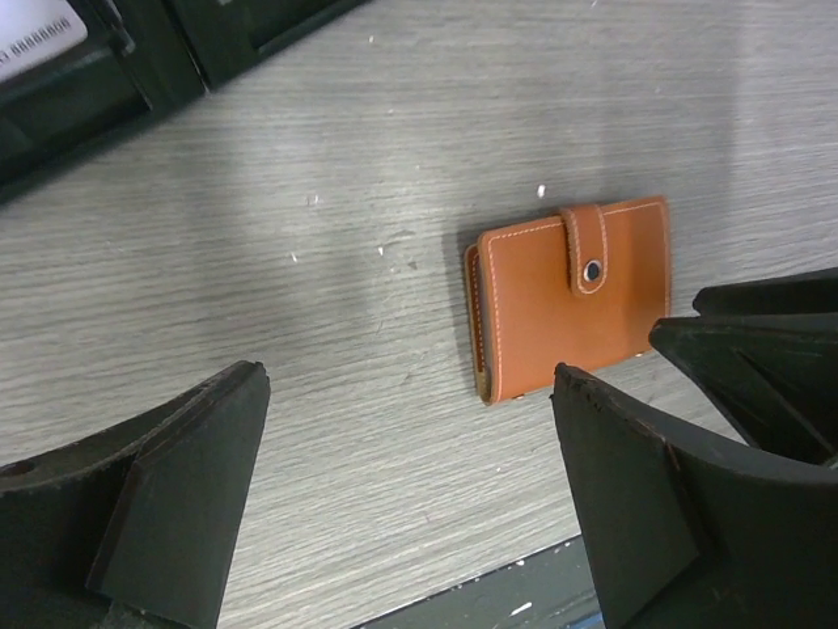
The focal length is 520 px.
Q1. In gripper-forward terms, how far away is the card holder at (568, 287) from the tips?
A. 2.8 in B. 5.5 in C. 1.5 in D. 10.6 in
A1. A

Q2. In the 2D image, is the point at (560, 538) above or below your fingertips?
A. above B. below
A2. B

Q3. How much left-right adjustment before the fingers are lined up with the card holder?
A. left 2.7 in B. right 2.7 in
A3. B

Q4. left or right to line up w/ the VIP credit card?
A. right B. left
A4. B

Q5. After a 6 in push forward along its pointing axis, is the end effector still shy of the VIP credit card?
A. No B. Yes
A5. A

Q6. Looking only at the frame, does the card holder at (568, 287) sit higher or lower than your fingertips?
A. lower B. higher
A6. B

